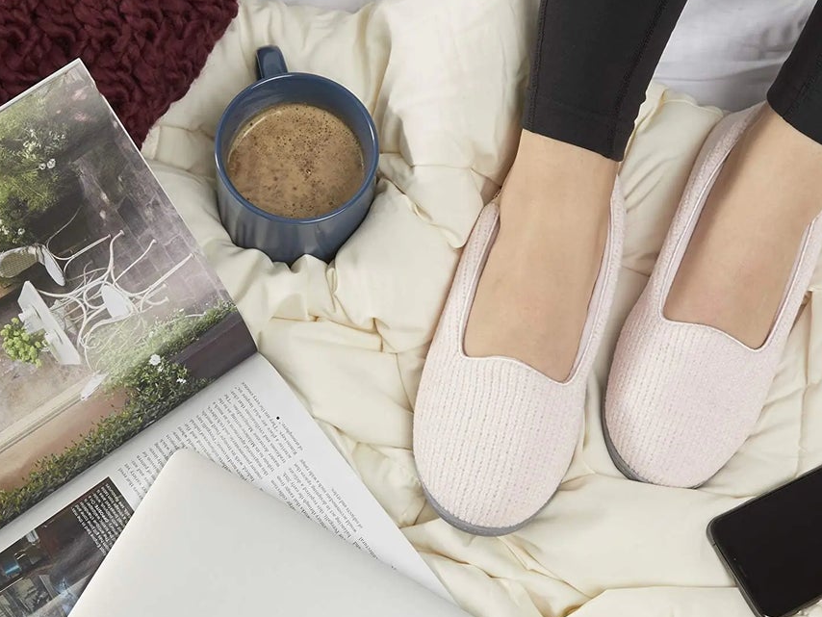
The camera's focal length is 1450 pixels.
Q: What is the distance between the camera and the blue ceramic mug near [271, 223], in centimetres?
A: 89.1 centimetres
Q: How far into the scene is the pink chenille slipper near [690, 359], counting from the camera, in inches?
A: 35.5 inches
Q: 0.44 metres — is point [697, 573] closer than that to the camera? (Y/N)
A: N
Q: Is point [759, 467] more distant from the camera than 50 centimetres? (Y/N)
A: Y
